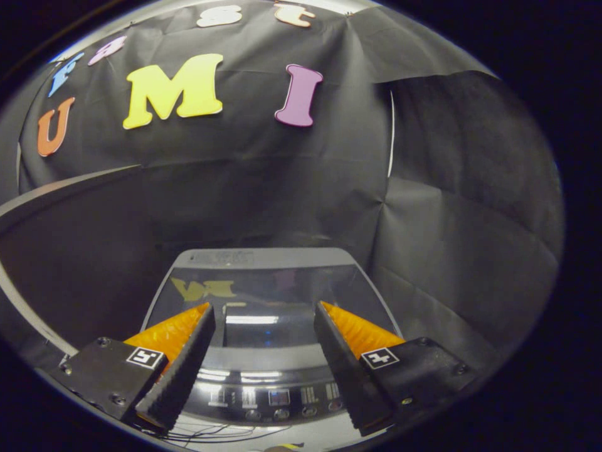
Question: How long would a straight line from the point at column 385, row 123 to the top-loading washing machine located at column 263, row 260 be? I need it in mm.
Answer: approximately 692 millimeters

Question: How far back from the lens is the top-loading washing machine located at column 263, row 260? I need it in mm.
Answer: approximately 355 millimeters

Question: depth of the point at column 326, row 109
I need it in mm.
Answer: approximately 618 millimeters

Question: Which one is less deep in the scene, the point at column 385, row 123 or the point at column 202, row 95?
Answer: the point at column 202, row 95

Question: please estimate depth for the point at column 177, row 161
I need it in mm.
Answer: approximately 538 millimeters

Question: how much farther is the point at column 356, row 149 compared to the point at column 270, row 252
I need it in mm.
Answer: approximately 287 millimeters

